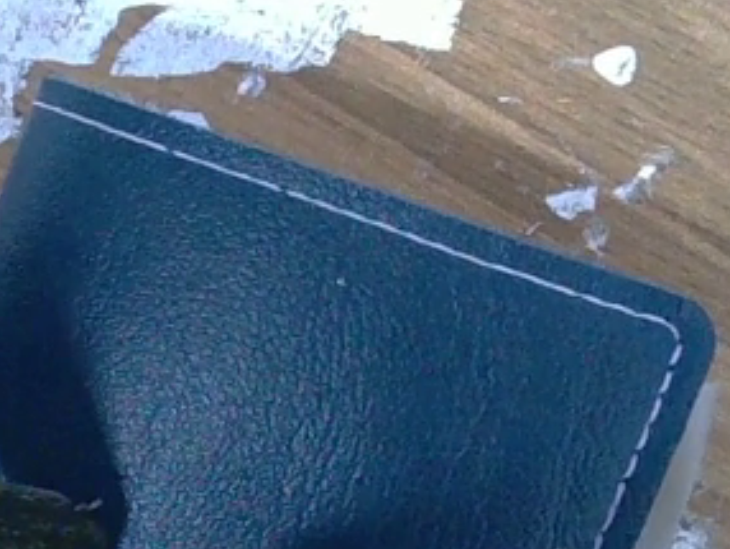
If I'm looking through this camera, how far away is the spot at (39,509)? Measure in millimetres. Tell me briefly.
Answer:
From where the picture was taken, the spot at (39,509) is about 94mm away.
Can you tell how far the spot at (187,524) is from the camera? Measure in millimetres. Tell me briefly.
Answer:
The spot at (187,524) has a depth from the camera of 102mm.
what is distance of the spot at (715,24) to the camera
Measure in millimetres. Tell me briefly.
Answer:
The spot at (715,24) sits 116mm from the camera.
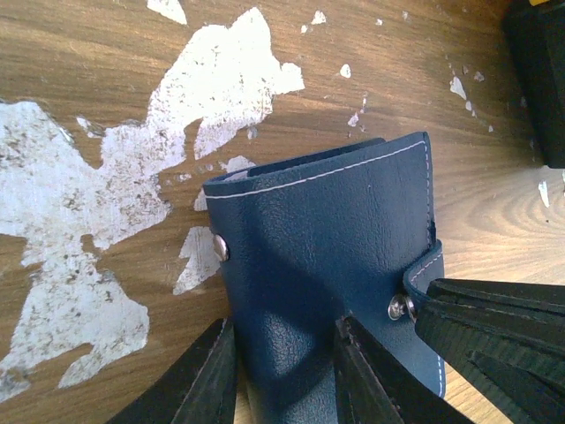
If I'm looking through this camera, how far away is the spot at (451,340)? Measure in millimetres. Tell me briefly.
Answer:
From where the picture was taken, the spot at (451,340) is about 92mm away.
Can you tell how far the spot at (391,126) is from the camera? Measure in millimetres. Tell me briefly.
Answer:
The spot at (391,126) has a depth from the camera of 128mm.
what is distance of the spot at (340,400) to the camera
Measure in millimetres. Tell me briefly.
Answer:
The spot at (340,400) sits 88mm from the camera.
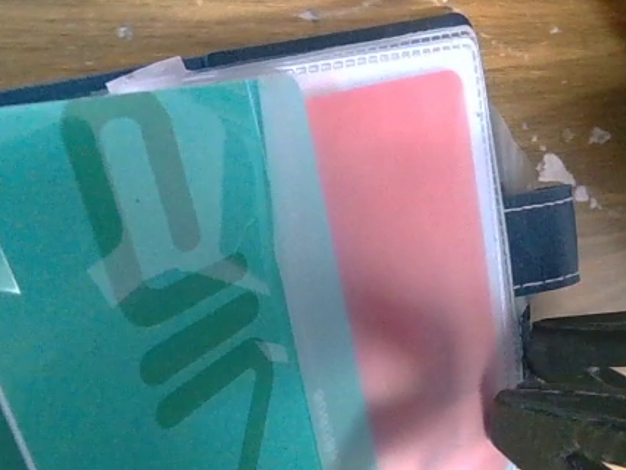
If I'm looking through this camera, how far away is the spot at (150,342)? Measure in millimetres. Tell me briefly.
Answer:
From where the picture was taken, the spot at (150,342) is about 66mm away.
Can you tell how far the spot at (117,61) is from the camera? Measure in millimetres. Tell me briefly.
Answer:
The spot at (117,61) has a depth from the camera of 92mm.
what is distance of the spot at (305,448) to the camera
Measure in millimetres. Tell me briefly.
Answer:
The spot at (305,448) sits 84mm from the camera.
